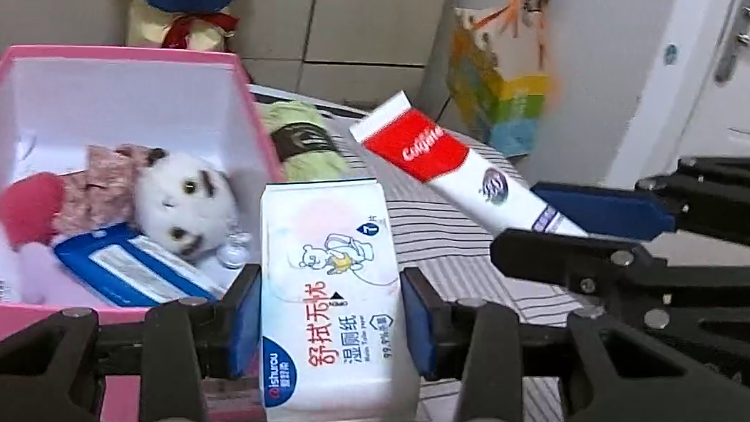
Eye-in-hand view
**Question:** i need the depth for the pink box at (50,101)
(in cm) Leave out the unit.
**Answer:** 42.8

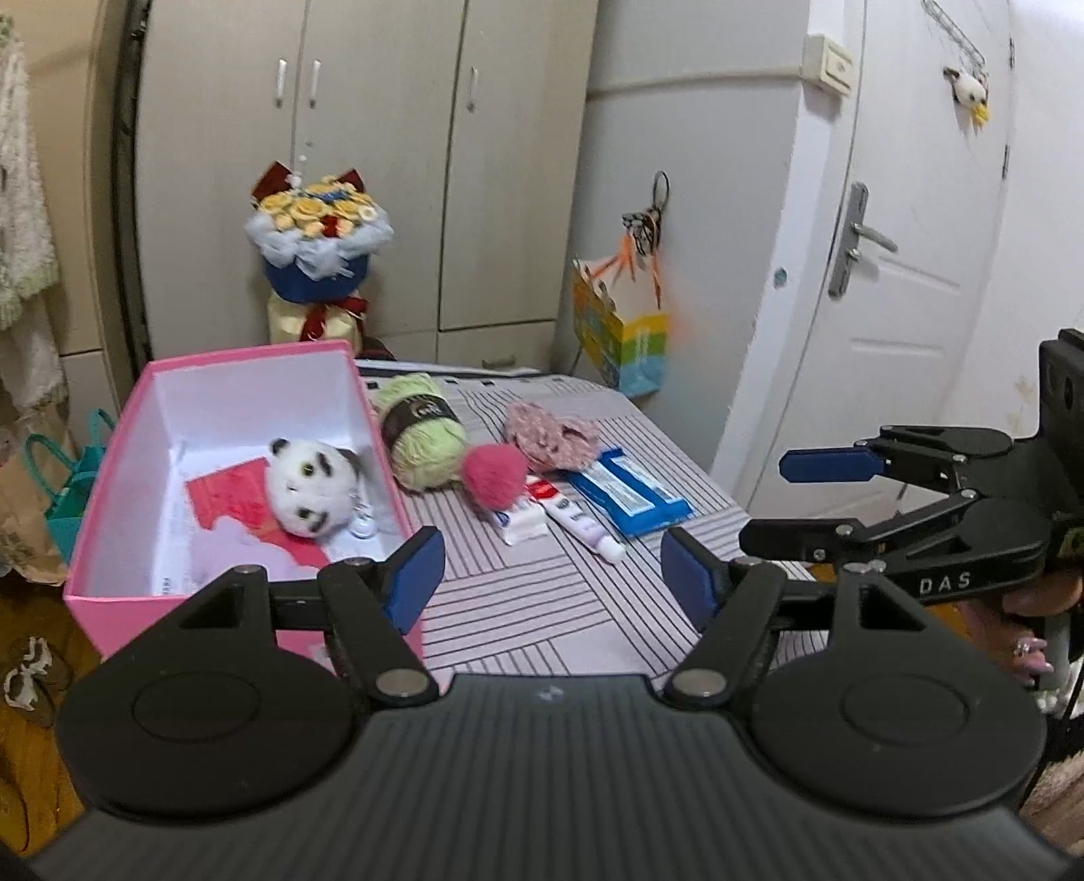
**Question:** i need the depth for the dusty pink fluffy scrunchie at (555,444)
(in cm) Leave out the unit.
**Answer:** 48.4

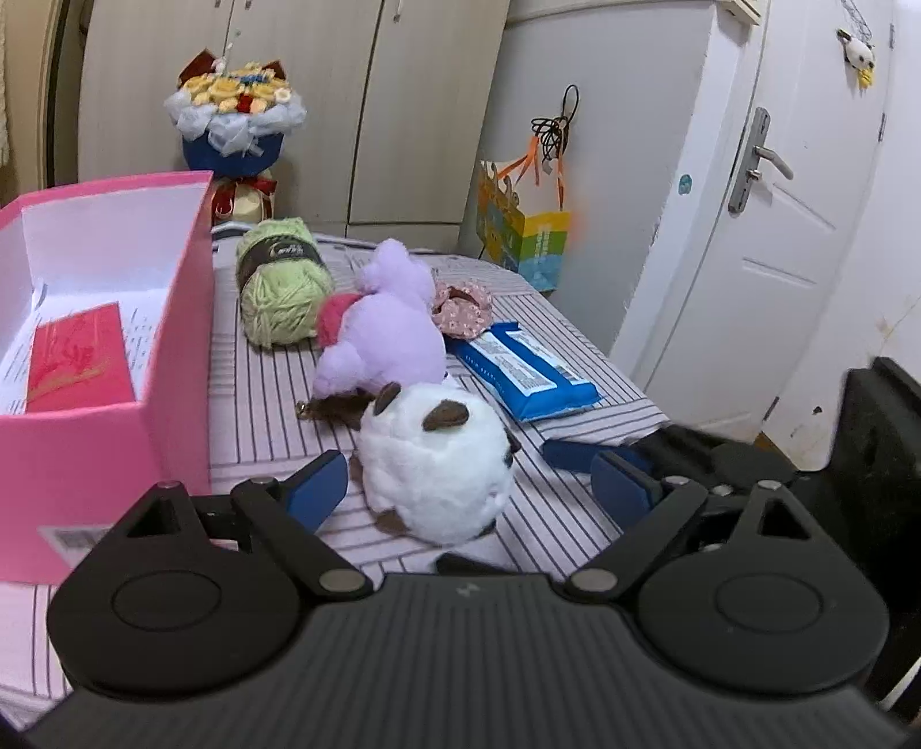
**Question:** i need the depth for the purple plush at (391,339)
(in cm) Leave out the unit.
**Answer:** 22.0

